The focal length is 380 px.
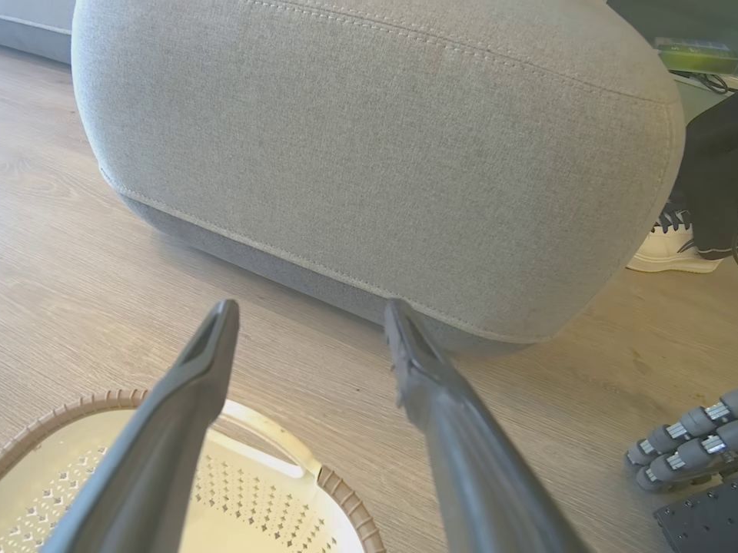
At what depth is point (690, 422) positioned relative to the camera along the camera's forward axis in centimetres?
33.0

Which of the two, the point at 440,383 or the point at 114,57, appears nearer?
the point at 440,383

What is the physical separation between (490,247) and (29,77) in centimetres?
114.1

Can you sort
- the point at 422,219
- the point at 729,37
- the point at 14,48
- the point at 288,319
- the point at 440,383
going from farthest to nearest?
the point at 729,37 → the point at 14,48 → the point at 288,319 → the point at 422,219 → the point at 440,383

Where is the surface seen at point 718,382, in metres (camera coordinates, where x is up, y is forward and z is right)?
(-0.151, 0.582, 0.498)

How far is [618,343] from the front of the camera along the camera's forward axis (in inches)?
23.19

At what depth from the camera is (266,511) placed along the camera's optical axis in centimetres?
27.3

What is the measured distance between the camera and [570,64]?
0.829 ft

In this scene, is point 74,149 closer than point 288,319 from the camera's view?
No

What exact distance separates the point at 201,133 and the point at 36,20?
2.903ft

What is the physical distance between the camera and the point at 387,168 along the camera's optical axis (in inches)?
11.50

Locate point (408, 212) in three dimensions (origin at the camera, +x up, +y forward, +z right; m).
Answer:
(0.052, 0.309, 0.031)

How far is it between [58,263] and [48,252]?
30 mm

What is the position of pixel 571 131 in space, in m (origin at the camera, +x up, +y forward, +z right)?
(0.094, 0.256, 0.130)

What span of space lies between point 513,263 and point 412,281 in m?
0.09

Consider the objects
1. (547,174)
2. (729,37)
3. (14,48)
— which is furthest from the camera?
(729,37)

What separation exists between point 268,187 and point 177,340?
0.721 feet

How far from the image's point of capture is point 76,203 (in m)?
0.54

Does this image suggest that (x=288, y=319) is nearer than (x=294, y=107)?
No

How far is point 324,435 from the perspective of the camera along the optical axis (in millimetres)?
386

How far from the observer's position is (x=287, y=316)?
478 millimetres

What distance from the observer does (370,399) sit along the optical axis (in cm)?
42.6

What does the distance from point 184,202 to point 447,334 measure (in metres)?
0.31
